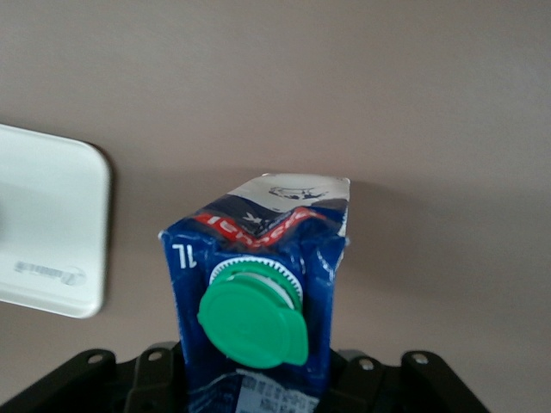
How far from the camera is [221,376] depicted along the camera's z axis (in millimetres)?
104

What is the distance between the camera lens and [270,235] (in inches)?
4.08

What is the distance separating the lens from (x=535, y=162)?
32.3 centimetres

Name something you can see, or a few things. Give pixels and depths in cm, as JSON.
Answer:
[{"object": "carton", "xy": [257, 249], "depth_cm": 9.3}, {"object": "green cap", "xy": [254, 322], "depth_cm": 8.8}]

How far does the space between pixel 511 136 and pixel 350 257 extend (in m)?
0.198

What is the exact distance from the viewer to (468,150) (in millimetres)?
326

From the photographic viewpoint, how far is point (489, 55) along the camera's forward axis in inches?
11.92

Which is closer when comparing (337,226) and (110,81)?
(337,226)

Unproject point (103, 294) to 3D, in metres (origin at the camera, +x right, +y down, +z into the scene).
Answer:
(-0.216, 0.108, 0.411)

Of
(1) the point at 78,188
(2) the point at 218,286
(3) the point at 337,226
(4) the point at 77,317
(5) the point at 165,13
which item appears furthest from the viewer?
(4) the point at 77,317

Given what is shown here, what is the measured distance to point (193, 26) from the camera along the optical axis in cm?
32.0

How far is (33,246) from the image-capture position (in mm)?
400

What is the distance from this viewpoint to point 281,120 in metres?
0.336

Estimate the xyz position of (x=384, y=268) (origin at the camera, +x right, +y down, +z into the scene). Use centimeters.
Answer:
(11.8, 6.7, 36.7)

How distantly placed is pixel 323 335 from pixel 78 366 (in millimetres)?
79

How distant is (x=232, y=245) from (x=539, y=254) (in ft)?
1.260

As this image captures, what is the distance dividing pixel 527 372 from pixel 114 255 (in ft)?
1.651

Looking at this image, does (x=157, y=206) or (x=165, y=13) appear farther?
(x=157, y=206)
